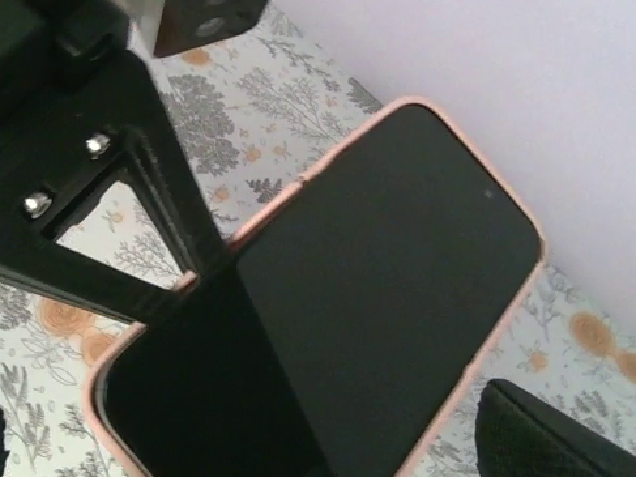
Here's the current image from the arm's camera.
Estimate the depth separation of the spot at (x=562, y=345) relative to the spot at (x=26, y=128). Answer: ~384 millimeters
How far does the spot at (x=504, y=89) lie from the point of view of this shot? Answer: ~512 millimeters
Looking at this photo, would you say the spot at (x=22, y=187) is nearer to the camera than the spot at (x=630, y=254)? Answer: yes
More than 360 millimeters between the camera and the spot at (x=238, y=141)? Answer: yes
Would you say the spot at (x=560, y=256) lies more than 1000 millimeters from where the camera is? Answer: no
